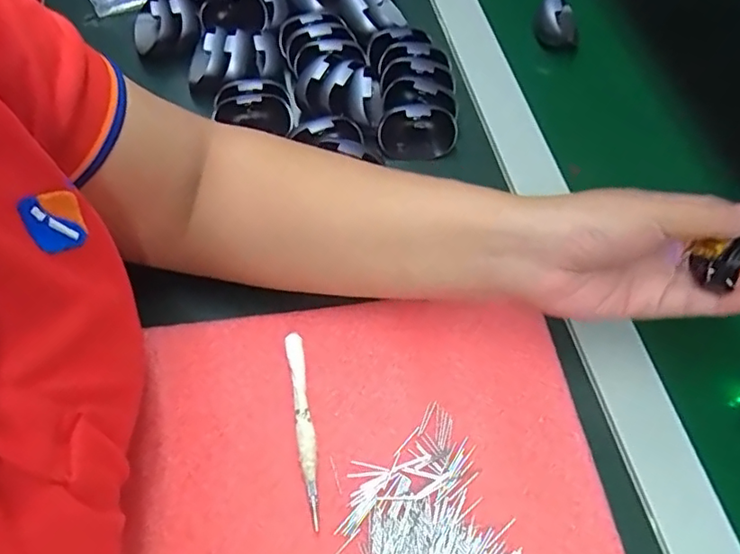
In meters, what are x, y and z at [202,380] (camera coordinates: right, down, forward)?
(-0.100, 0.062, 0.338)

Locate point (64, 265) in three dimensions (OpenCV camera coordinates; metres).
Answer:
(-0.126, -0.005, 0.235)

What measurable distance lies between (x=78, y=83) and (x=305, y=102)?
0.656 feet

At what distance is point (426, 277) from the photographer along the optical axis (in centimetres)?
30.9

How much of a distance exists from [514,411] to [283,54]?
1.101 ft

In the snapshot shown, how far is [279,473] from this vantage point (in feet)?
1.01

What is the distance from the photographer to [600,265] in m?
0.29

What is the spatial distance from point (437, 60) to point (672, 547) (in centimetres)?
36.8

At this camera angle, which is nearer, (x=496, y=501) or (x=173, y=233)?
(x=496, y=501)

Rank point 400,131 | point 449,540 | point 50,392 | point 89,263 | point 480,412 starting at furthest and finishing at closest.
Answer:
point 400,131
point 480,412
point 449,540
point 89,263
point 50,392

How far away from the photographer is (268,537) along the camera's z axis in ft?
0.97

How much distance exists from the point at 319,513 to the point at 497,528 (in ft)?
0.31

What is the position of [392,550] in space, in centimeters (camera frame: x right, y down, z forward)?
(1.2, 14.2, 29.6)

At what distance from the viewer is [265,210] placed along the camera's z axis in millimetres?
326

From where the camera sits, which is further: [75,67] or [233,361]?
[233,361]

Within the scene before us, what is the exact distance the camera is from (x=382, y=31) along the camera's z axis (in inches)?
18.78

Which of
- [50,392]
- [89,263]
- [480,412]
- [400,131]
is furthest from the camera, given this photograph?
[400,131]

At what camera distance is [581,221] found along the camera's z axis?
283 mm

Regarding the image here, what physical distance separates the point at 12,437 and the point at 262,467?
13.8 centimetres

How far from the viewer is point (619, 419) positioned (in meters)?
0.34

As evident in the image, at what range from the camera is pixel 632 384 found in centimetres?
34.7

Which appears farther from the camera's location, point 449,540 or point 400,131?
point 400,131

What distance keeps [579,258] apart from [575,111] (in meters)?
0.31
